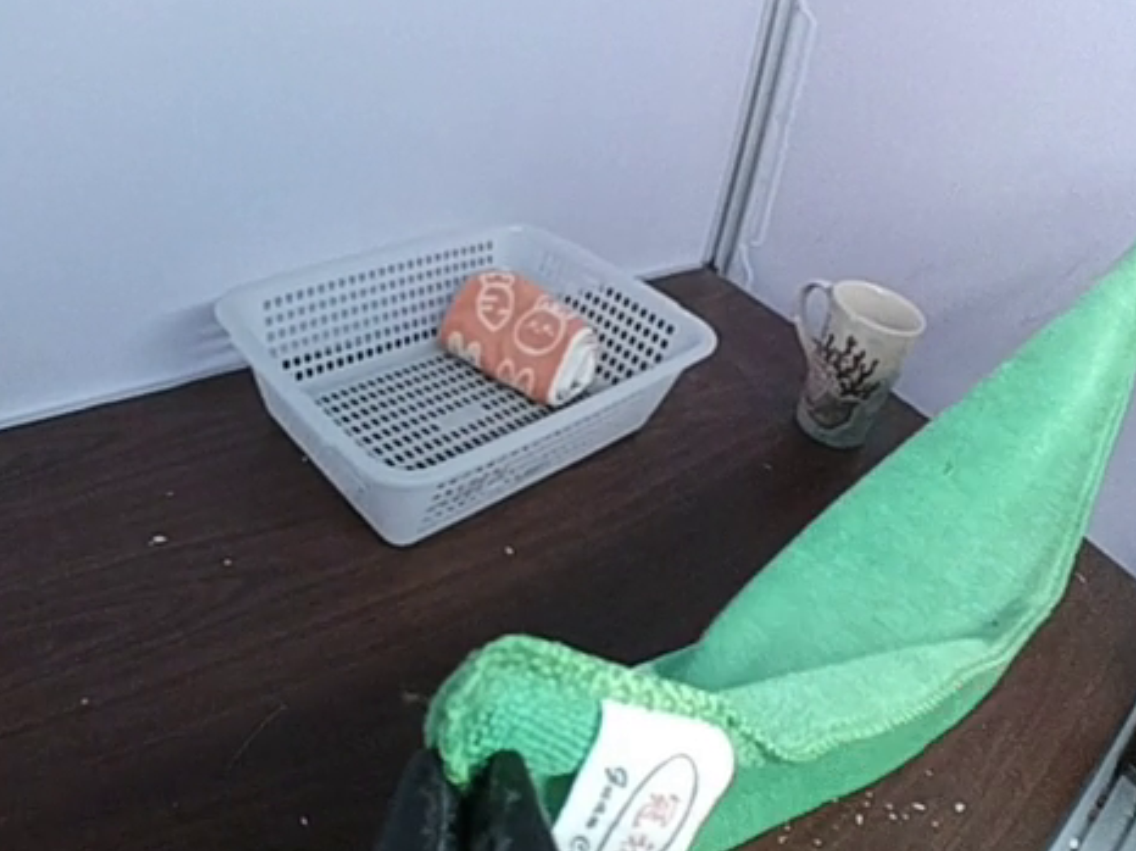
For a two-finger grasp, how wide is the peach-orange bunny-print towel? (Unit: mm) Return JSON.
=> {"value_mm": 89}
Distance from the peach-orange bunny-print towel at pixel column 503, row 325 to the basket at pixel column 418, row 437? (Unit: mm) Return JSON.
=> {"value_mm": 135}
please estimate depth for the peach-orange bunny-print towel
(Unit: mm) Return JSON.
=> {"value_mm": 732}
Say the depth of the basket. (Unit: mm) Return JSON.
=> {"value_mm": 668}
Before I go further, how long is the peach-orange bunny-print towel? (Unit: mm) Return JSON.
=> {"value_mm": 143}
